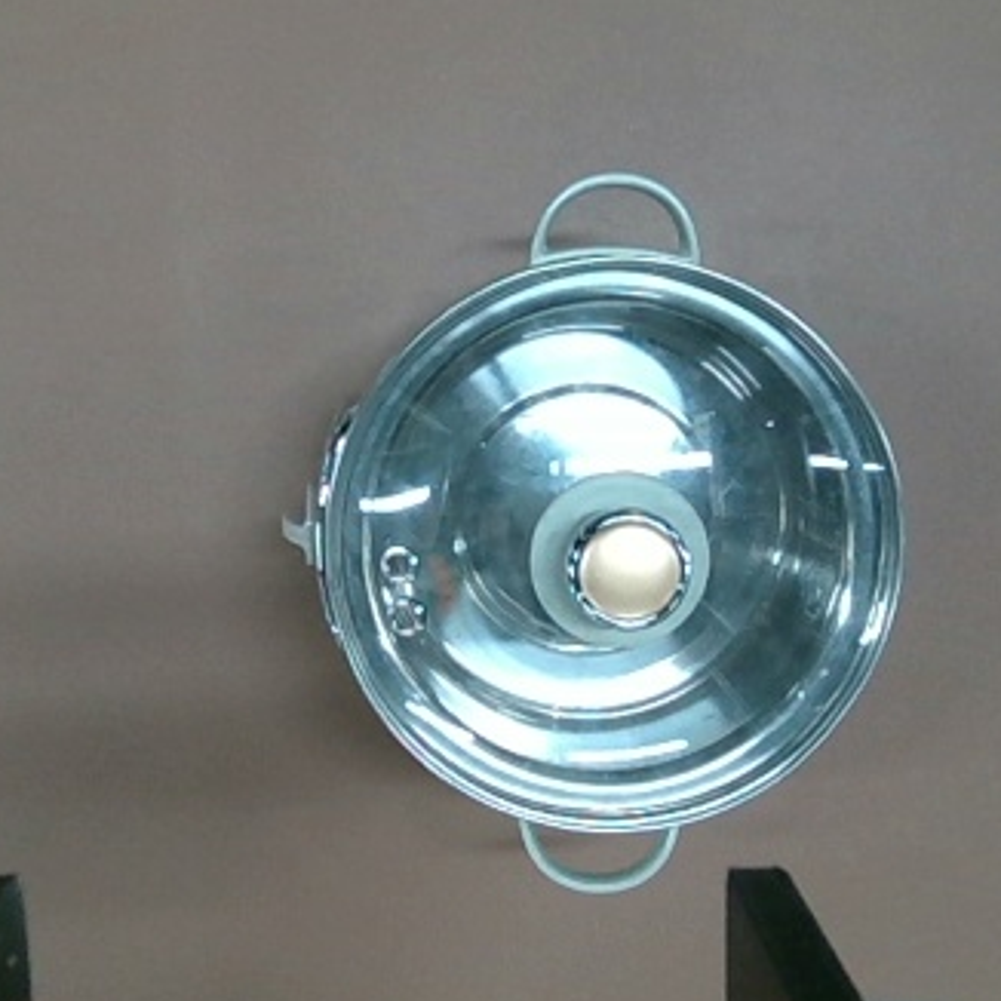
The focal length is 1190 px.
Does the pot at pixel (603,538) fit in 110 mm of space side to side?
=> no
